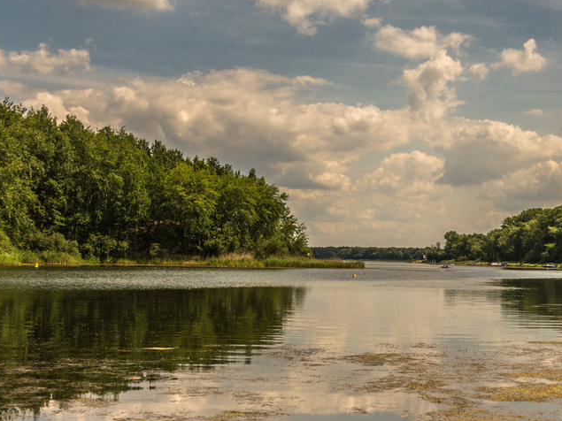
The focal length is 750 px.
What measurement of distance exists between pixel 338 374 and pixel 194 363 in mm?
4270

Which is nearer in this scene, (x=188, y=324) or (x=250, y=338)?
(x=250, y=338)

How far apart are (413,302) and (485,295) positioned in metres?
10.8

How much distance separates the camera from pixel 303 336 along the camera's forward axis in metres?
28.2

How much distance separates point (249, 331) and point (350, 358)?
27.5 ft

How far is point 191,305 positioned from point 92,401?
27041mm

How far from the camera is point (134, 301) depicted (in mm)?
44300

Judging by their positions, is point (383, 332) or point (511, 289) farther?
point (511, 289)

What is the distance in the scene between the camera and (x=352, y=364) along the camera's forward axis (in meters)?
20.8

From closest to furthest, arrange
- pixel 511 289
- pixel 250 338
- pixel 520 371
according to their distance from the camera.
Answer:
1. pixel 520 371
2. pixel 250 338
3. pixel 511 289

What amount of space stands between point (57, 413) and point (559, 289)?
61376 mm

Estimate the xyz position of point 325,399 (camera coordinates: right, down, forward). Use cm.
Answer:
(97, 403, 1582)

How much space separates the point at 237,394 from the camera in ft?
54.1

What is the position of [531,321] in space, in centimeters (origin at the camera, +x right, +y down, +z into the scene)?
(1193, 533, 3400)

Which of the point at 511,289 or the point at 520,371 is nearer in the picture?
the point at 520,371

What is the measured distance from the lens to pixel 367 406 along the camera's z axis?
15.0 meters

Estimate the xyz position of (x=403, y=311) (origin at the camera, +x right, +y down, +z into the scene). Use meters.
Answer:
(6.76, 5.62, 40.43)

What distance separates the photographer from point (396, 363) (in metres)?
21.1

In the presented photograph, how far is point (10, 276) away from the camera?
7038 cm

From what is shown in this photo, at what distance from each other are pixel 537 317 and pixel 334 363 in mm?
19293

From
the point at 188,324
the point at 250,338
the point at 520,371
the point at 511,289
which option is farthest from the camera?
the point at 511,289

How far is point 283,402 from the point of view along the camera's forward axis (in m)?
15.5

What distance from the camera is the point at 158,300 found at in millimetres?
45930
